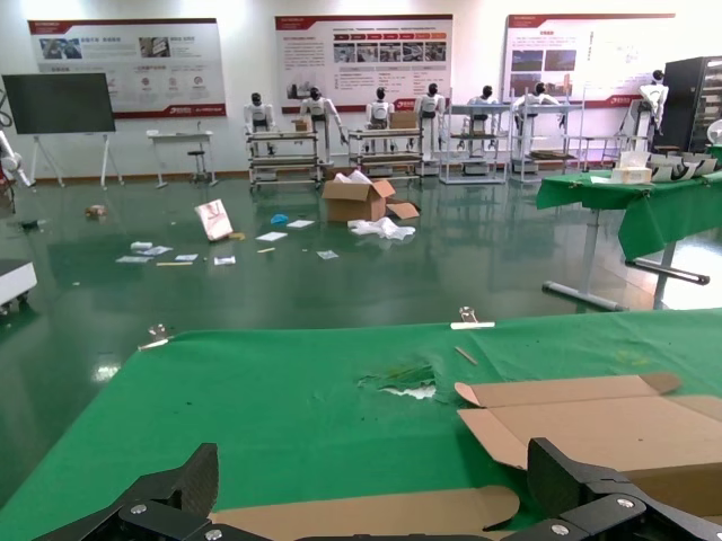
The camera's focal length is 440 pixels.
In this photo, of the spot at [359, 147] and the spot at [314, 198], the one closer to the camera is the spot at [314, 198].
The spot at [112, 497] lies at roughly 0.4 m from the camera.
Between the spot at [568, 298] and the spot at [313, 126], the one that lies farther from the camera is the spot at [313, 126].
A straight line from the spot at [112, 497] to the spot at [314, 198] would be 5.5 m long.
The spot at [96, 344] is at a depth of 2.3 m.
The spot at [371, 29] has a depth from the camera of 6.9 m.
